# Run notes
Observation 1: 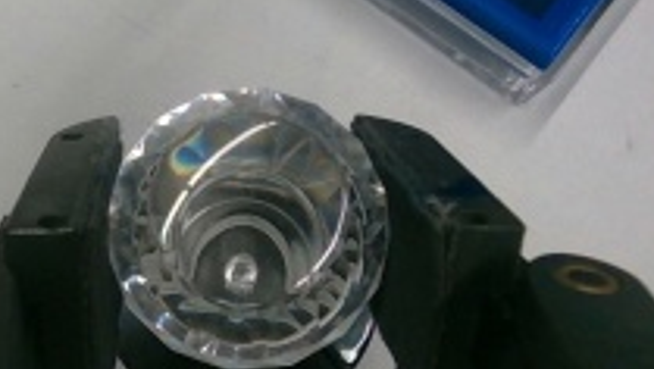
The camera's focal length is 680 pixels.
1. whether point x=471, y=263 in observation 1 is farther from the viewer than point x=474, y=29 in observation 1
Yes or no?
no
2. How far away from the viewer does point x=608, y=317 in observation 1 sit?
75 mm
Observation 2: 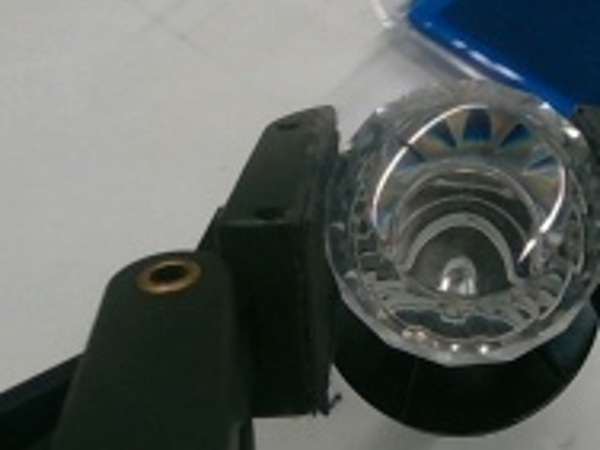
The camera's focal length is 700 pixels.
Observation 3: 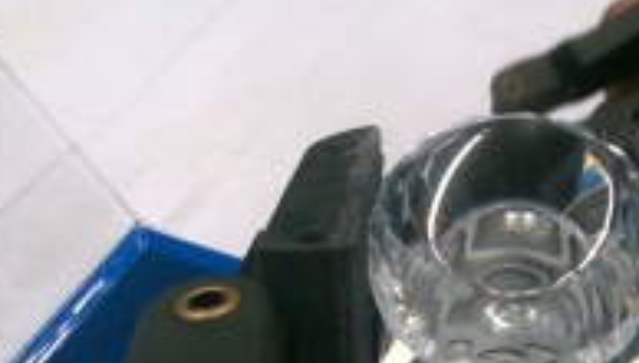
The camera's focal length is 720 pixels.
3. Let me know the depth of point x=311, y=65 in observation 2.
237 mm
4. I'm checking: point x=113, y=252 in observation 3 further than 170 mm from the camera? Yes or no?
yes
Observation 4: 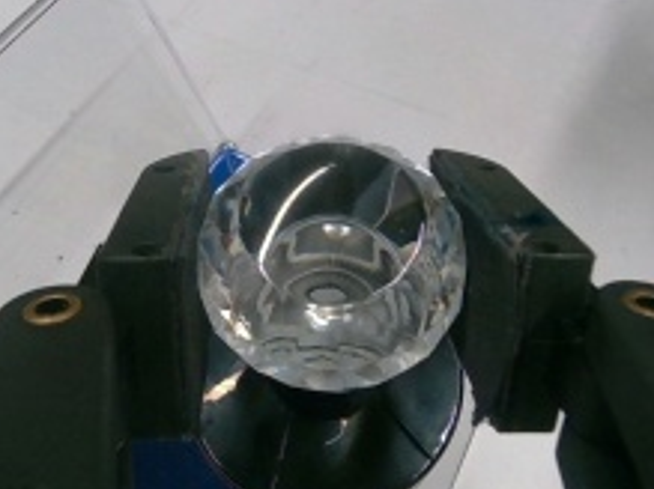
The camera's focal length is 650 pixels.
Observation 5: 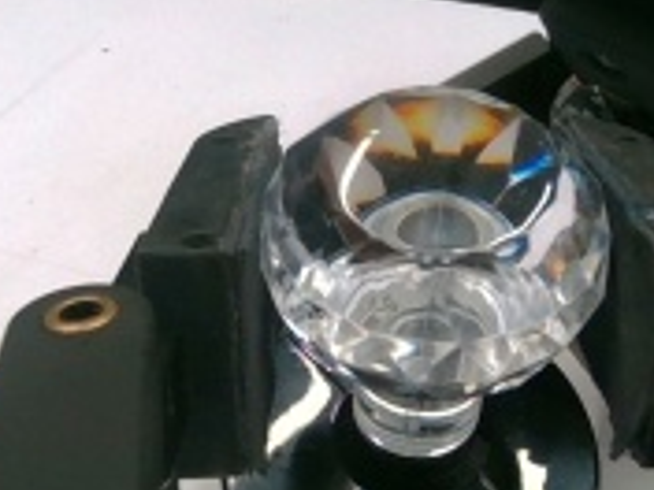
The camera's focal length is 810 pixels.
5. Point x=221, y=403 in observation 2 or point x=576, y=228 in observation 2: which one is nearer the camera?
point x=221, y=403 in observation 2
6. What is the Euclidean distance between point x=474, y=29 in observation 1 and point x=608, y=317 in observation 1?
96 mm
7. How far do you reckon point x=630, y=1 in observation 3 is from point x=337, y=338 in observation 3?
123 mm
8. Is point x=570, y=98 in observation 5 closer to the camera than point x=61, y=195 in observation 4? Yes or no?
yes
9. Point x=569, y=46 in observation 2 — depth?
206 mm
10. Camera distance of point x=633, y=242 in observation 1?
165 mm
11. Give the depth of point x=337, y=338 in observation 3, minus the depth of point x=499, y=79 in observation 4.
-209 mm
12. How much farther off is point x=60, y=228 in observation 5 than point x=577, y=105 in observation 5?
172 mm
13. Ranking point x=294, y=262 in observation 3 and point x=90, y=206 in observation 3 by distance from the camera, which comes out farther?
point x=90, y=206 in observation 3
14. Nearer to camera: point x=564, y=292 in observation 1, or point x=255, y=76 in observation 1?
point x=564, y=292 in observation 1
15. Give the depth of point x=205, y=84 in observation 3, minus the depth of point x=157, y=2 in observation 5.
-98 mm
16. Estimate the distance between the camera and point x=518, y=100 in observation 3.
161 mm
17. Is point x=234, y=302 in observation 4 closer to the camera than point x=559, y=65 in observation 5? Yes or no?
yes
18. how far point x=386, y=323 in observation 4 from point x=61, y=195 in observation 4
205 mm
